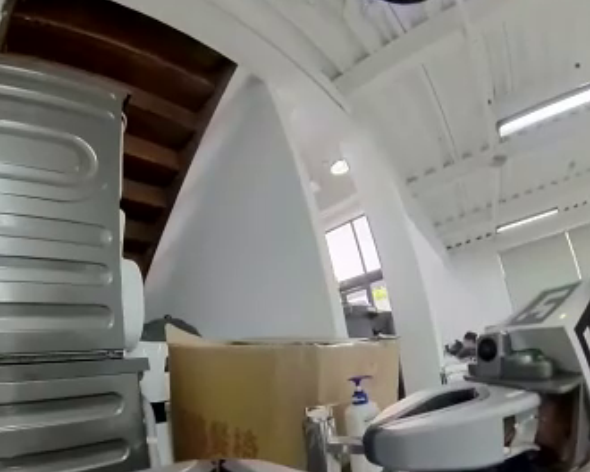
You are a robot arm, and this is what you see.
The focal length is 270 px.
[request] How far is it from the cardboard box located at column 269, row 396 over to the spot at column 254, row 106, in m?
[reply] 1.699 m
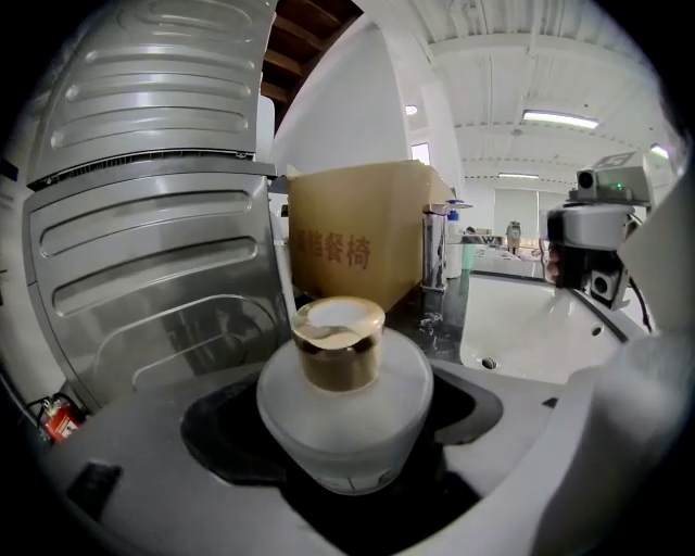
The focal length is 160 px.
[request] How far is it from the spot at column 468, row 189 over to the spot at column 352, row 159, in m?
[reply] 6.321 m
